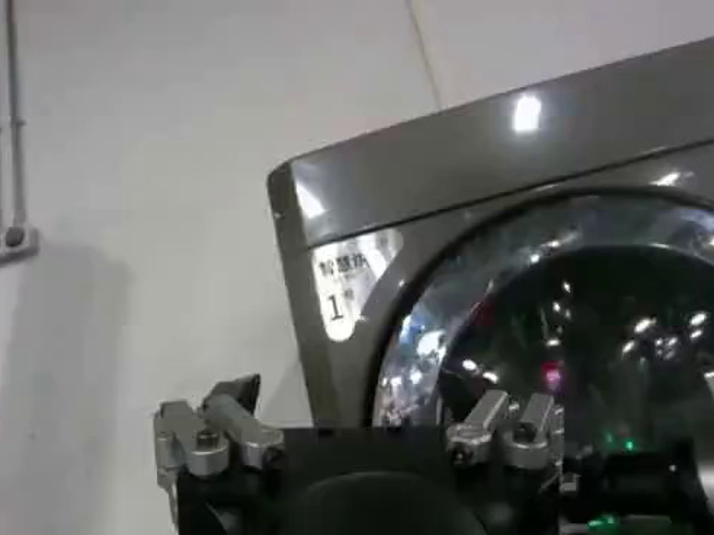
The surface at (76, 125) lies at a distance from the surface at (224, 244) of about 76 centimeters.
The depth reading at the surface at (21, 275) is 150 centimeters.
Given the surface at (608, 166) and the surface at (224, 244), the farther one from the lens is the surface at (224, 244).
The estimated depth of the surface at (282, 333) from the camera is 134 centimeters.
